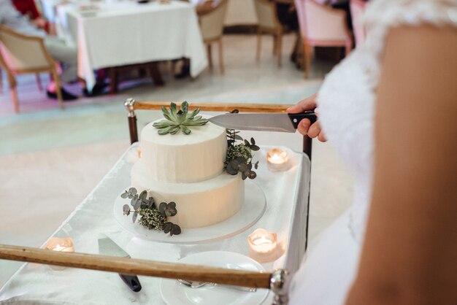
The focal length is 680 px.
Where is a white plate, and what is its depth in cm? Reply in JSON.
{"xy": [201, 233], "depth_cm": 154.3}
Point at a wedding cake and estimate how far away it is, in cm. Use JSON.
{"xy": [188, 174], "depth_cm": 155.6}
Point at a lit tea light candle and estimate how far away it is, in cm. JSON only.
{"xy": [263, 245], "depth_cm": 145.2}
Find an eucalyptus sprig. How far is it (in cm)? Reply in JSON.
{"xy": [150, 211], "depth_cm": 153.5}
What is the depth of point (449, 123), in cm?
92.5
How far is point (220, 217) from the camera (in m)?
1.583
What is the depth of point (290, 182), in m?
1.733
